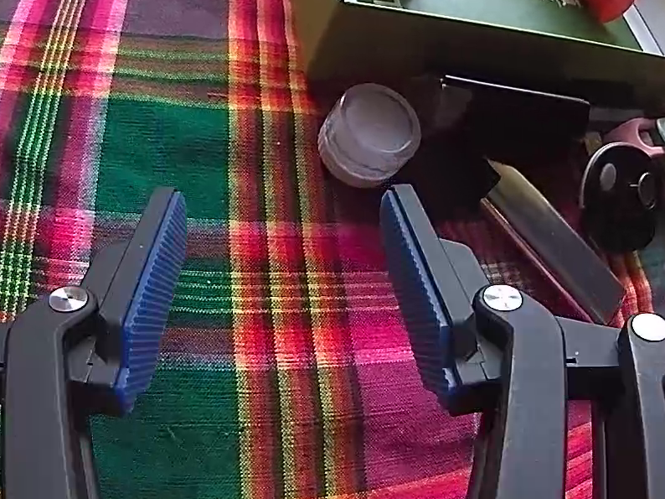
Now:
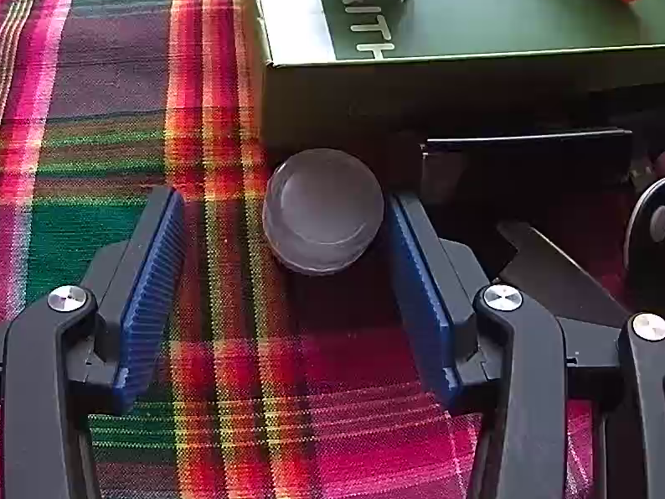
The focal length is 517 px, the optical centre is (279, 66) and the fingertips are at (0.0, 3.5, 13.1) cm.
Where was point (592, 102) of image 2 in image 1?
[561, 85]
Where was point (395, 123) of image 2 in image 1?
[417, 69]
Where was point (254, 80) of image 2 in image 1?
[302, 25]
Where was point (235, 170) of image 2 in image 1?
[285, 91]
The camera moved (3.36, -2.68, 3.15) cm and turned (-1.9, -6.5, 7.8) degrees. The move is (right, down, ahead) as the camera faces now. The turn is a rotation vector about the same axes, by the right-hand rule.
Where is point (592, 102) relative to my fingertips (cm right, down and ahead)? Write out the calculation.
Match in image 1: (561, 85)
Lens distortion: too large to triangulate
Depth ≈ 13.9 cm
Right of the camera ≈ 9.7 cm
Down from the camera ≈ 1.1 cm
From the fingertips = (right, down, depth) - fingertips = (9.7, 1.1, 13.9) - (0.0, 3.5, 13.1) = (9.7, -2.4, 0.8) cm
If I closed now, would that point be between the fingertips? no
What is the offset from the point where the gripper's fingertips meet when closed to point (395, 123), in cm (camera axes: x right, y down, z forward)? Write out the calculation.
Match in image 1: (417, 69)
Lens distortion: small
With the camera's turn undone = (417, 69) rotated by (1.9, 6.5, -7.8) degrees = (480, 28)
Shift in y = 28 - 123 = -95 px
Pixels from centre = 28 - 66 = -38 px
Depth = (focal length · move down - pixels from centre · move ahead) / shift = (517 · (-2.68) - (-38) · 3.15) / (-95) = (-1385.56 - (-119.7)) / (-95) = -1265.86 / (-95) = 13.3 cm
Right of the camera = (x - centre x) · depth / focal length = (395 - 279) · 13.3 / 517 = 3.0 cm
Down from the camera = (y - centre y) · depth / focal length = (123 - 66) · 13.3 / 517 = 1.5 cm
From the fingertips = (right, down, depth) - fingertips = (3.0, 1.5, 13.3) - (0.0, 3.5, 13.1) = (3.0, -2.0, 0.2) cm
If I closed now, would that point be between the fingertips? no
